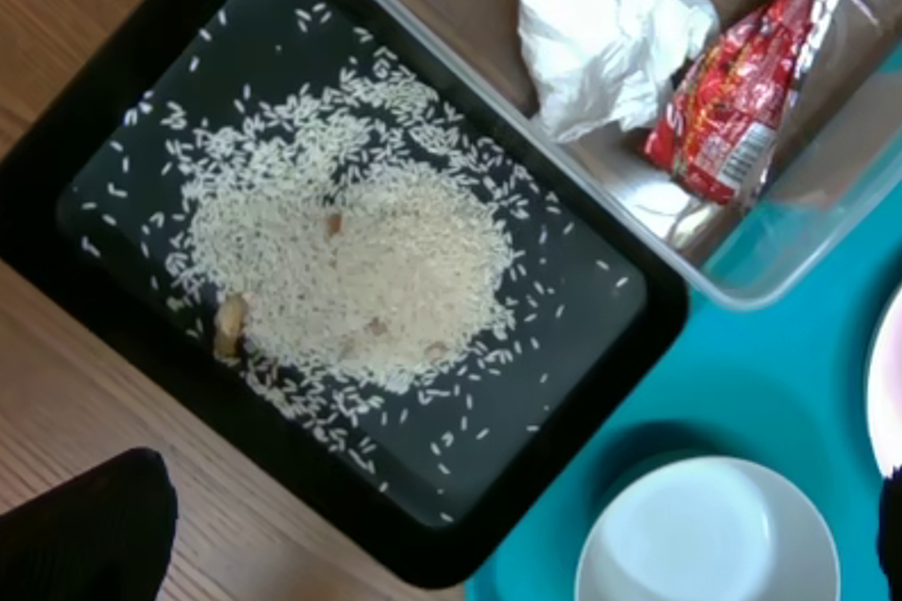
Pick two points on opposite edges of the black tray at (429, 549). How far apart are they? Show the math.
True size ≈ 27.6 cm
Edges: (99, 52), (571, 457)
Apparent size = √((571 - 99)² + (457 - 52)²) = 622 px
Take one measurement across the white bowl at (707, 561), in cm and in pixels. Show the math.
True size ≈ 11.7 cm
Edges: (586, 547), (834, 547)
Apparent size = 834 - 586 = 248 px
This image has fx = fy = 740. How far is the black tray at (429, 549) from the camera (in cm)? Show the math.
Distance from the camera = focal length × true size / apparent size = 740 × 27.6 / 622 = 32.8 cm
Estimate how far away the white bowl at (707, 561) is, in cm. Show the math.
Distance from the camera = focal length × true size / apparent size = 740 × 11.7 / 248 = 34.9 cm
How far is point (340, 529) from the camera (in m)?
0.33
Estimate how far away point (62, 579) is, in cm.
7.4
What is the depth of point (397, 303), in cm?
36.0
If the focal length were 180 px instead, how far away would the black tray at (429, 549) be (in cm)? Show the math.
Distance from the camera = focal length × true size / apparent size = 180 × 27.6 / 622 = 8.0 cm
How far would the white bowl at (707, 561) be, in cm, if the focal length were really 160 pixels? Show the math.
Distance from the camera = focal length × true size / apparent size = 160 × 11.7 / 248 = 7.5 cm
